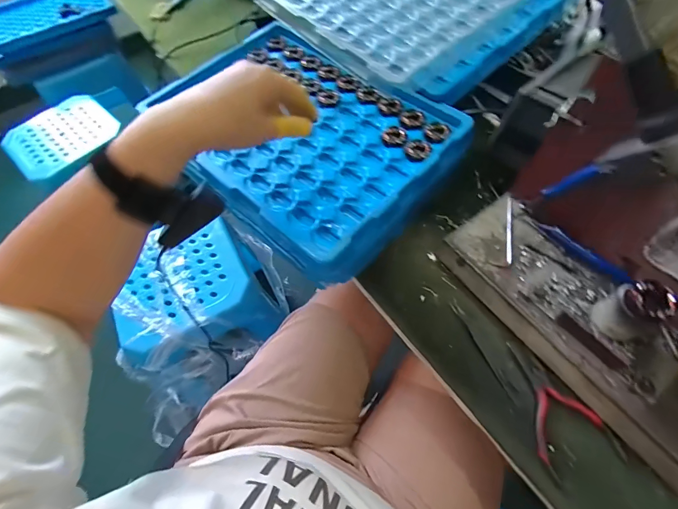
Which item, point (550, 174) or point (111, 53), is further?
point (111, 53)

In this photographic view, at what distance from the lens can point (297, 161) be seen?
0.42 metres

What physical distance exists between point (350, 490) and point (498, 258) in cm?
27.3

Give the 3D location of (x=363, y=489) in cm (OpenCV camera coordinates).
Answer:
(2.6, 24.7, 35.8)

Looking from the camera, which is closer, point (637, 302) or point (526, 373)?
point (637, 302)

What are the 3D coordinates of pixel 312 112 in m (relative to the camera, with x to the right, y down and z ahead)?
(-0.027, -0.143, 0.342)

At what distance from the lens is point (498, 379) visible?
342mm

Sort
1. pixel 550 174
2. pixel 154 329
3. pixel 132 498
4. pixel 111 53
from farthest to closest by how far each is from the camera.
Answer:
pixel 111 53
pixel 154 329
pixel 550 174
pixel 132 498

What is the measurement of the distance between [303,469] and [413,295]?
0.21 meters

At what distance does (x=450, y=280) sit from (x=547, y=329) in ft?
0.36

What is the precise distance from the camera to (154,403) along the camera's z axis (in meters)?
0.78

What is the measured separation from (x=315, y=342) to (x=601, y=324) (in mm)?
331

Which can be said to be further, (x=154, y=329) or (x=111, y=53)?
(x=111, y=53)

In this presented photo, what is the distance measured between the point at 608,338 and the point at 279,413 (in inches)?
14.73

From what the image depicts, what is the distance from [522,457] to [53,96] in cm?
161.6

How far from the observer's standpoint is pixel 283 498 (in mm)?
236

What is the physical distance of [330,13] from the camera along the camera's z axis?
518 mm

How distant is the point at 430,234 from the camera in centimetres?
42.8

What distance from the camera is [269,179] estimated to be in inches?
16.33

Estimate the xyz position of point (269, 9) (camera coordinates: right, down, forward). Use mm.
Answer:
(-109, -386, 536)

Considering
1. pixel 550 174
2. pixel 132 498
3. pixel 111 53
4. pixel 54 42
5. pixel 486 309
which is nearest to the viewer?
pixel 132 498

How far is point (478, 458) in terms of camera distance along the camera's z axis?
420mm

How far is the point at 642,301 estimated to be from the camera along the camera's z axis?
0.804ft
